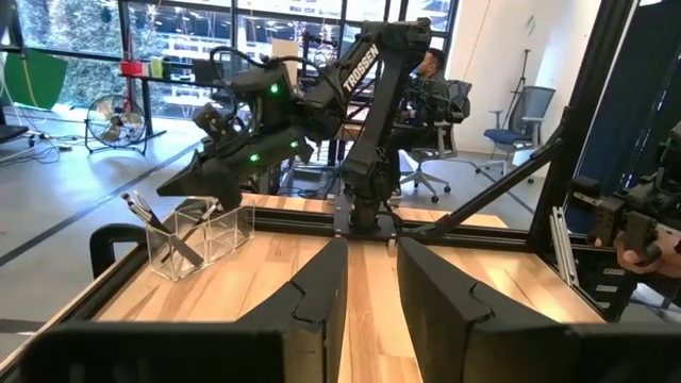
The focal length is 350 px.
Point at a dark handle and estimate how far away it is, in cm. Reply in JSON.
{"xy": [117, 233], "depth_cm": 54.9}
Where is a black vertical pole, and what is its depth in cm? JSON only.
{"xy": [599, 52], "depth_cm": 57.3}
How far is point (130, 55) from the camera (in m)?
3.995
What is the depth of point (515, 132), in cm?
369.4
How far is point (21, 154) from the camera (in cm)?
322.6
